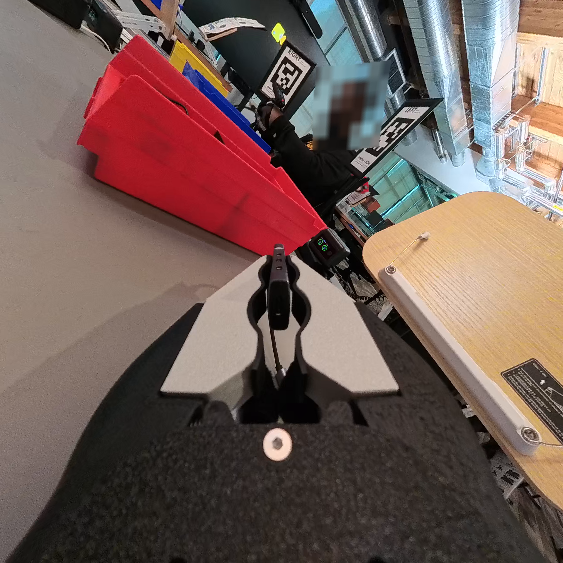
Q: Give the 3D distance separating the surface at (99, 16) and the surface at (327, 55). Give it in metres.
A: Roughly 5.458 metres.
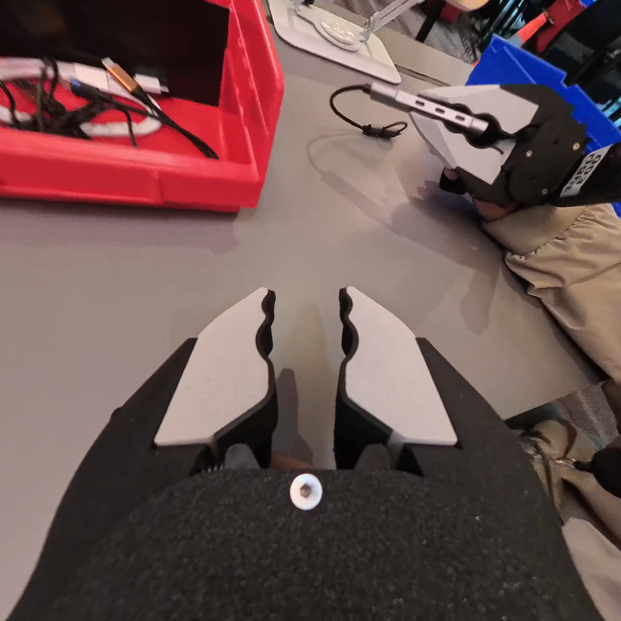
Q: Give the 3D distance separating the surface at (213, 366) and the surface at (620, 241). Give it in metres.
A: Roughly 0.419 metres.
